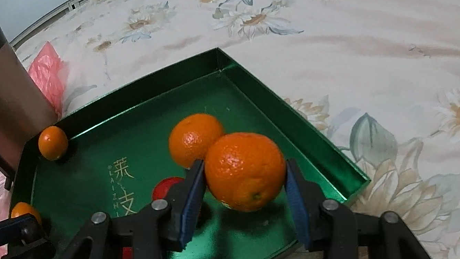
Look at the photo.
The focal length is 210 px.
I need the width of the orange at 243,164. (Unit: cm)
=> 4.1 cm
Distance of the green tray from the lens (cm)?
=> 16.8 cm
